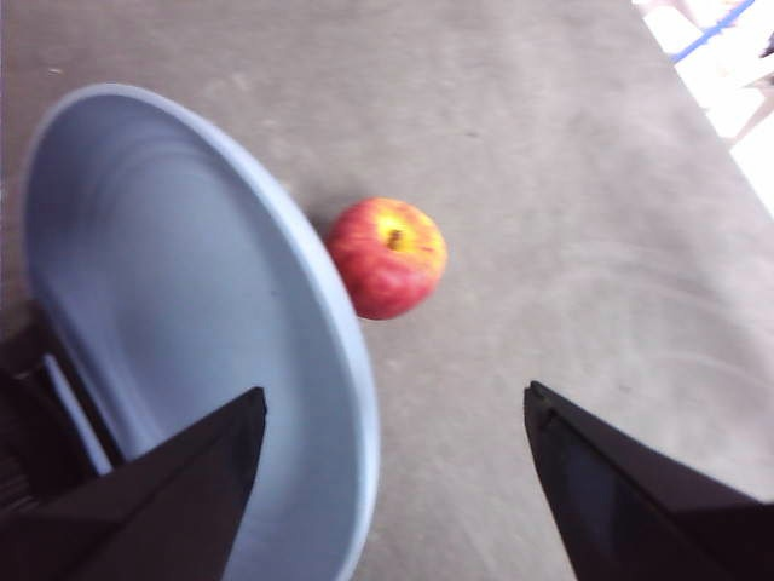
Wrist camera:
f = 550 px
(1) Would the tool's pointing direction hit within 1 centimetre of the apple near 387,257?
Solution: no
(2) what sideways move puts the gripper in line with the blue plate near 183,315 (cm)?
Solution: left: 8.7
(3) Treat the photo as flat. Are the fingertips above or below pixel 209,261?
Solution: below
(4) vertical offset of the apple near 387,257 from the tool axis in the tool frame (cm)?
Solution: down: 2.4
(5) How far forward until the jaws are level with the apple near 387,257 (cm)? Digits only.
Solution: 20.0
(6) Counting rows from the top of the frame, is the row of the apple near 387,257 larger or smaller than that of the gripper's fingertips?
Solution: smaller
